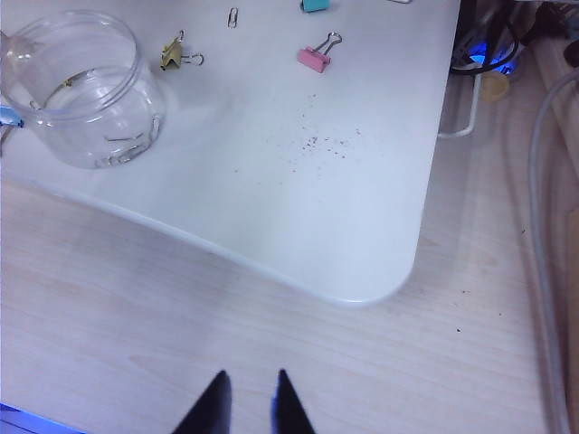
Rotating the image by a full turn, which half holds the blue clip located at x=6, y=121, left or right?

left

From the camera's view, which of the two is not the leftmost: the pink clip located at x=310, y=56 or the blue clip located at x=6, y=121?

the pink clip

